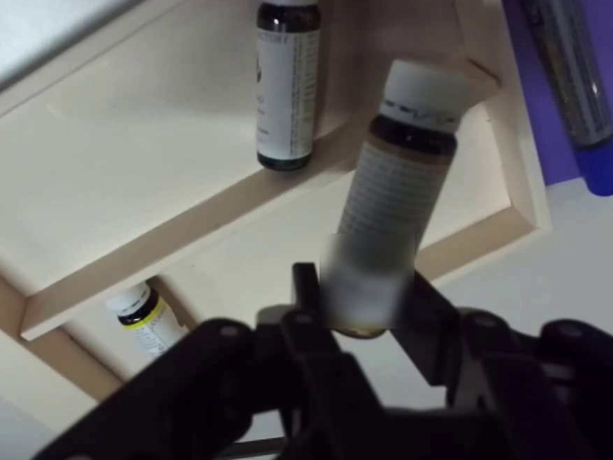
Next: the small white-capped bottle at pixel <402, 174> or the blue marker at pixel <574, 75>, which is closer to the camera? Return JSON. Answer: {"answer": "small white-capped bottle"}
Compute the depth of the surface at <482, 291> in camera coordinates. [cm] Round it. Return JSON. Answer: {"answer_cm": 33}
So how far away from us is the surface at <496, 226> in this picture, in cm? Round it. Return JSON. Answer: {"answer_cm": 27}
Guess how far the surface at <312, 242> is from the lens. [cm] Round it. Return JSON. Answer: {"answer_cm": 27}
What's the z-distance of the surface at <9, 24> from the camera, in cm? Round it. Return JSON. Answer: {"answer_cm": 18}
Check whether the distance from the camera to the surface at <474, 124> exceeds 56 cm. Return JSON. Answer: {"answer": false}
